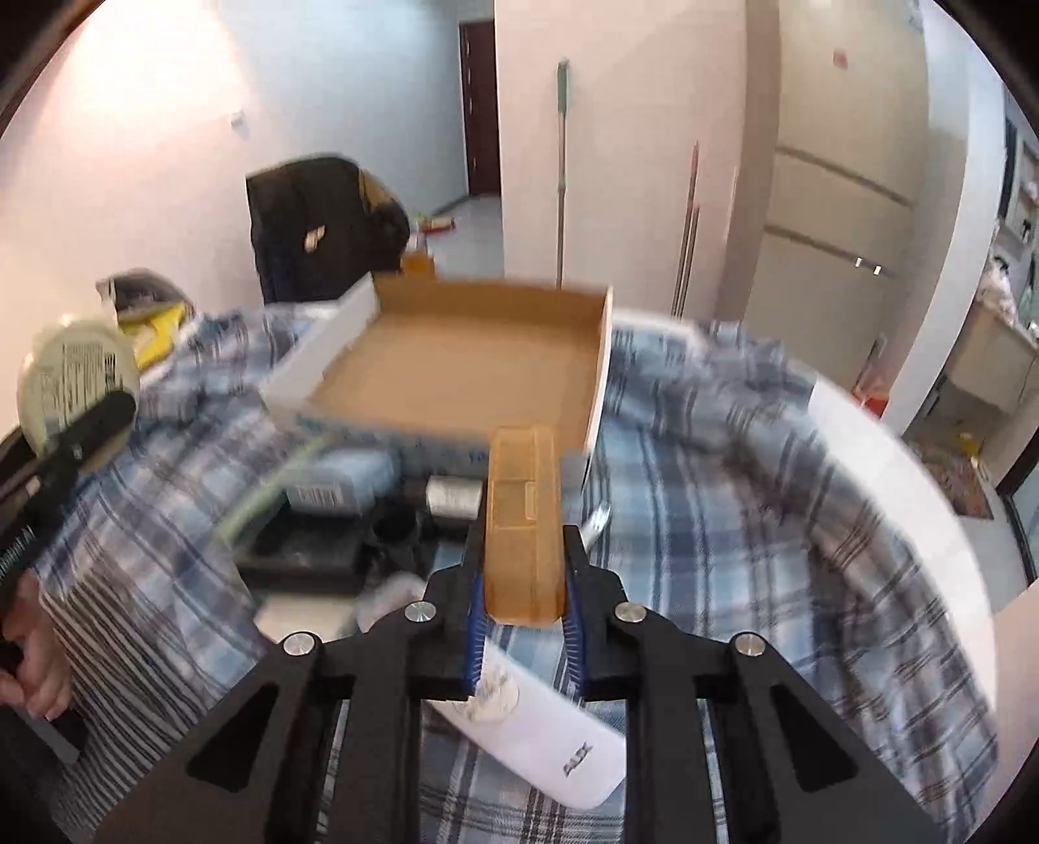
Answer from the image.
Determine the 3D coordinates of the silver cylinder in the camera frame, defined as x right, y down, z forward, and express them in inches.

(-1.5, 1.4, 8.7)

